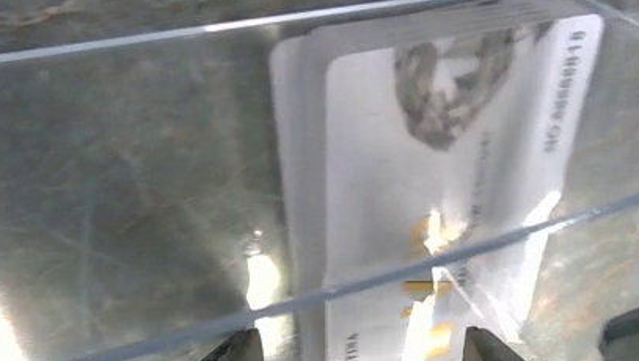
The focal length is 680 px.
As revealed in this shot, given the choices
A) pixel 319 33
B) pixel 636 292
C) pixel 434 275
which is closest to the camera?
pixel 319 33

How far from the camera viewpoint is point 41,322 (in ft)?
0.428

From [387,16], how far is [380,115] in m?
0.018

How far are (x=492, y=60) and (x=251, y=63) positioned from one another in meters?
0.041

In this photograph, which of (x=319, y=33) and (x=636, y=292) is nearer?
(x=319, y=33)

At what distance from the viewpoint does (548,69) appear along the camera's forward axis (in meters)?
0.122

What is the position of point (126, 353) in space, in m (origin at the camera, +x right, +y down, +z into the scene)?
(-0.038, 0.035, 0.136)

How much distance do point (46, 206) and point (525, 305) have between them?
0.422ft

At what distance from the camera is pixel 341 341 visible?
0.143 metres

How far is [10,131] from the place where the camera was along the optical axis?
0.359 feet

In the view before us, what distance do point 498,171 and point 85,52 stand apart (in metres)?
0.075

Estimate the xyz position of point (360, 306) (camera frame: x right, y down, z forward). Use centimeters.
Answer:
(0.8, 2.6, 13.8)

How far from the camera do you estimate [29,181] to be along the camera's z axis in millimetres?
115

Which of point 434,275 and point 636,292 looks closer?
point 434,275

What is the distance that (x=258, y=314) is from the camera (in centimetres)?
14.4

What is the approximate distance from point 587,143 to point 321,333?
79 mm

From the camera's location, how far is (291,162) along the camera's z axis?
0.131m

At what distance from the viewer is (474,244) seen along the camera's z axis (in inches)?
5.40

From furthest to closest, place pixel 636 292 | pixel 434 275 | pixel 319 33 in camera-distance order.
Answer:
pixel 636 292
pixel 434 275
pixel 319 33

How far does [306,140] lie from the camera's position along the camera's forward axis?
0.406ft

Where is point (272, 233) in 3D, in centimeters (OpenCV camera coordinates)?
(-0.9, 1.1, 14.0)
